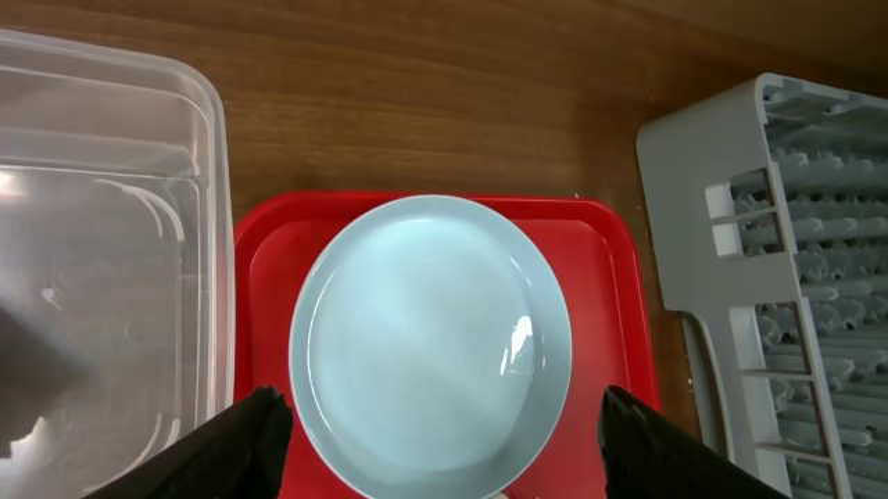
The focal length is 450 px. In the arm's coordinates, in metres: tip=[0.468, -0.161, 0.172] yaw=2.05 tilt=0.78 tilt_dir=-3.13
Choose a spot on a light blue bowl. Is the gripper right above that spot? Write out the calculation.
Light blue bowl: at (430, 333)
Going straight down, the gripper lands at: (314, 372)
Error right in the image ≈ 0.071 m
Error up in the image ≈ 0.023 m
Image right, in the arm's axes = (cos(yaw), sin(yaw)) = (cos(2.05), sin(2.05)) = (-0.461, 0.887)
Image up, in the arm's axes = (-sin(yaw), cos(yaw)) = (-0.887, -0.461)
Move = error right × image right + error up × image up = 0.071 × (-0.461, 0.887) + 0.023 × (-0.887, -0.461) = (-0.053, 0.052) m
Target = tip + move = (0.468, -0.161) + (-0.053, 0.052) = (0.415, -0.109) m
Distance to move = √((-0.053)² + 0.052²) = 0.074 m
Lined up (within 0.02 m)? 0.074 ≥ 0.02, so no
